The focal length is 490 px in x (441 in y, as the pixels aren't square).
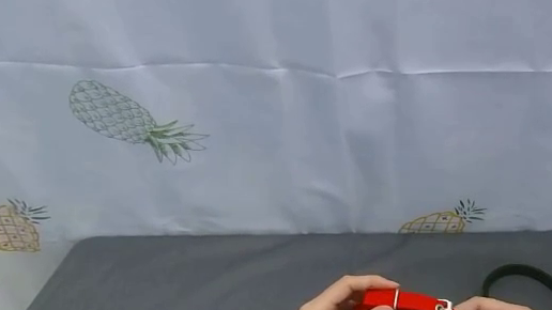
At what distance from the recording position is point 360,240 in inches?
27.71

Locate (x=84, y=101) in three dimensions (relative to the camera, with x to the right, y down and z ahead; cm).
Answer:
(-21.3, -6.5, 64.9)

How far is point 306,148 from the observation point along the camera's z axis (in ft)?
2.065

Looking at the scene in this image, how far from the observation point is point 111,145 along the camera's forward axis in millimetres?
682

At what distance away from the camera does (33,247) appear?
32.57 inches

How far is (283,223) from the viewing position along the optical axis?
2.385ft

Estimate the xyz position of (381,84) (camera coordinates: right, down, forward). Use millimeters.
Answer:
(119, -90, 561)

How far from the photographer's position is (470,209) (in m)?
0.645

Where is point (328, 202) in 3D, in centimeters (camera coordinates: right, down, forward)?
(7.3, 7.3, 68.5)

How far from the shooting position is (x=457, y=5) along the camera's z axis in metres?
0.491

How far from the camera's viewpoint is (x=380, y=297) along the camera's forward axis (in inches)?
14.87

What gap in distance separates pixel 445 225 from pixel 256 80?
33.7 centimetres

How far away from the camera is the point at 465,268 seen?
0.612 m
